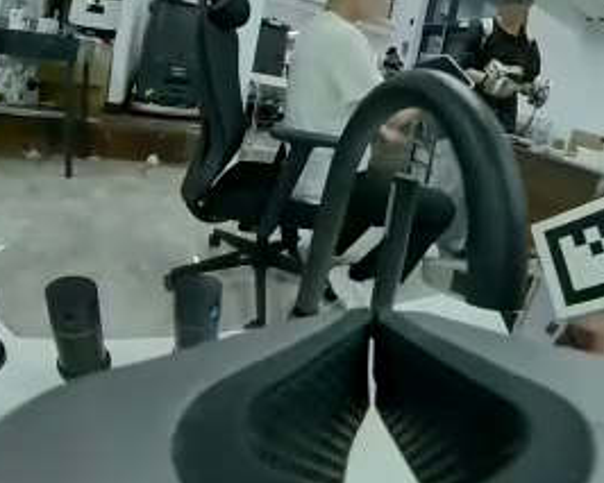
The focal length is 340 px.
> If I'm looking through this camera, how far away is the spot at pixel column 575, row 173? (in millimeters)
That's 938mm.
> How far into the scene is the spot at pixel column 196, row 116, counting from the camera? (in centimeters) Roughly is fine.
293cm.
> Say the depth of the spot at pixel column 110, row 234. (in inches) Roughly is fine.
The depth is 66in.
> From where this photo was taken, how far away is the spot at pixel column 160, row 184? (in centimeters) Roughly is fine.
234cm or so.
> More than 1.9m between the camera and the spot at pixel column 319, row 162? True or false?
false
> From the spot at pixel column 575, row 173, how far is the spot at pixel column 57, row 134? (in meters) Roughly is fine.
Approximately 3.25m.
